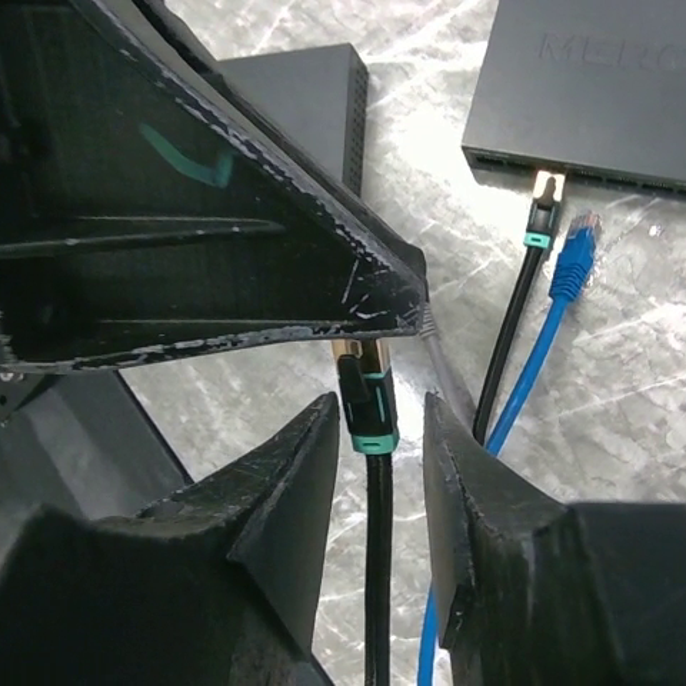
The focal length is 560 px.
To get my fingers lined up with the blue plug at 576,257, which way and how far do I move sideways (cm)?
right: 8.0 centimeters
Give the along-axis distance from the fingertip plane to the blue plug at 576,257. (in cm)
9.8 centimeters
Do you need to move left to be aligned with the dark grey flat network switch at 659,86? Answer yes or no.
no
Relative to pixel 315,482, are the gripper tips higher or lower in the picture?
higher
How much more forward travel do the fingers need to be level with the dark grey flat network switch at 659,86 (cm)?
14.5 centimeters
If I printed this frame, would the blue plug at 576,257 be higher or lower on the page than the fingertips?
higher
